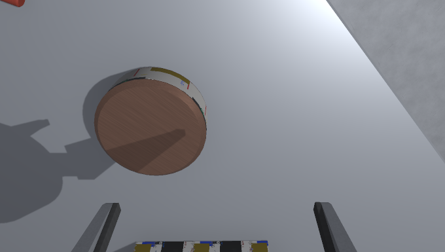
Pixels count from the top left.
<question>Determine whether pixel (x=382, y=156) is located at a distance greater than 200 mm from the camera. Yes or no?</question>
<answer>Yes</answer>
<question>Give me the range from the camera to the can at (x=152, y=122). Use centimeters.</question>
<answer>22.9 cm.</answer>
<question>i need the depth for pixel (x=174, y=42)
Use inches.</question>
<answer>I'd estimate 9.3 in.</answer>
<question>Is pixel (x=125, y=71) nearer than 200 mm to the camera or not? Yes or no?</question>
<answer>No</answer>
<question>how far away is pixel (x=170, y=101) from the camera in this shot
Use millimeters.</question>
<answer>Somewhere near 221 mm.</answer>
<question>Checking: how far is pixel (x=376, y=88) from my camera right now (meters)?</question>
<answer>It's 0.253 m away.</answer>
